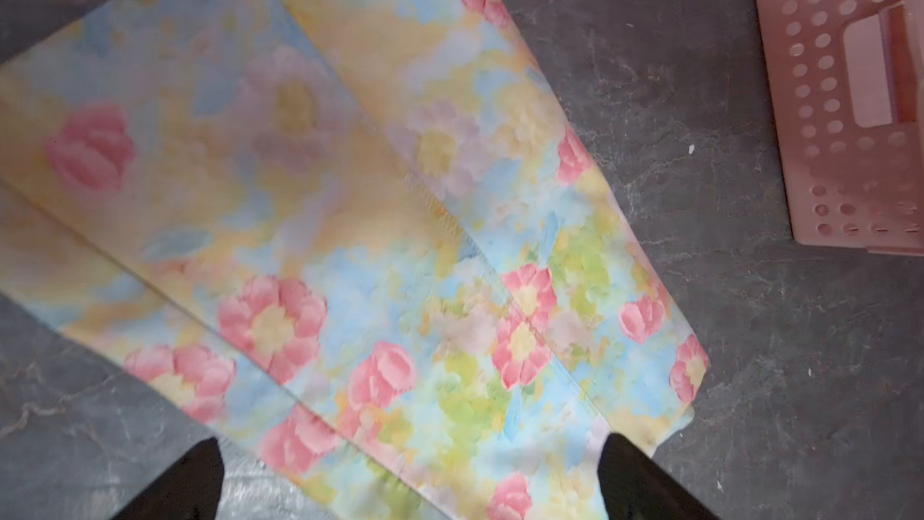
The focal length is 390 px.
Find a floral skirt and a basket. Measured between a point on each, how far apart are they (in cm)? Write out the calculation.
Floral skirt: pixel (341, 196), depth ~ 19.2 cm
Basket: pixel (839, 76), depth ~ 27.6 cm
Offset in the image plane ~ 35.5 cm
Depth offset = 27.6 - 19.2 = 8.4 cm
Total distance = sqrt(offset in the image plane**2 + depth offset**2) = sqrt(35.5**2 + 8.4**2) = 36.5 cm
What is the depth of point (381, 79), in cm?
19.5
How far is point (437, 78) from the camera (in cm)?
20.0
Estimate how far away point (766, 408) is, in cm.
32.4
